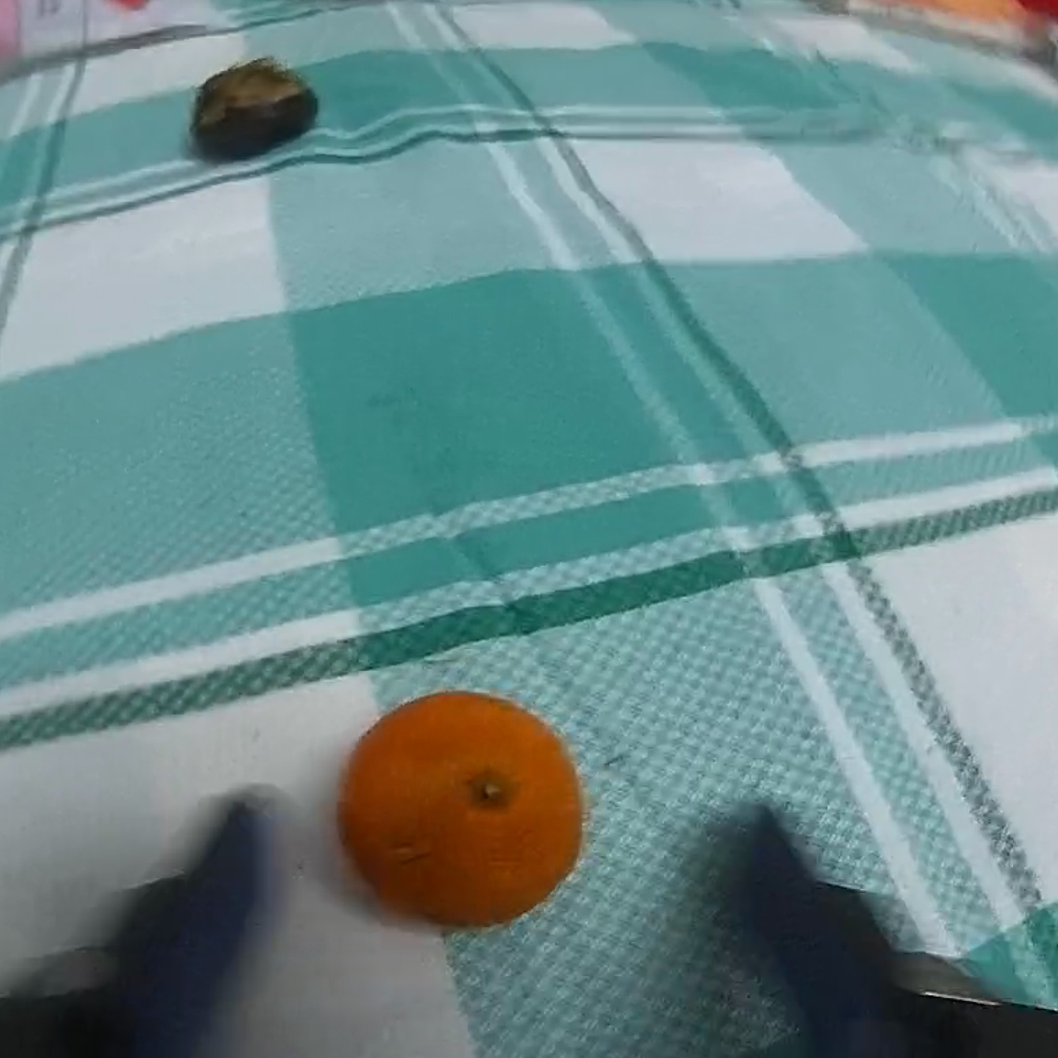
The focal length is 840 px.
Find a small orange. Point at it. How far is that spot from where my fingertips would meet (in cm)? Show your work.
Where the fingertips would meet: at (499, 812), depth ≈ 13.1 cm
Small orange: at (461, 794), depth ≈ 10.3 cm
Ahead = object depth - fingertip depth = 10.3 - 13.1 = -2.8 cm
Right of the fingertips ≈ -0.5 cm
Down from the fingertips ≈ -1.0 cm
Straight-line distance = sqrt(ahead^2 + right^2 + down^2) = sqrt((-2.8)^2 + (-0.5)^2 + (-1.0)^2) = 3.0 cm
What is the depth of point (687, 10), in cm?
35.6
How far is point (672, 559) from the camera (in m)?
0.151
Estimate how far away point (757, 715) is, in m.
0.134
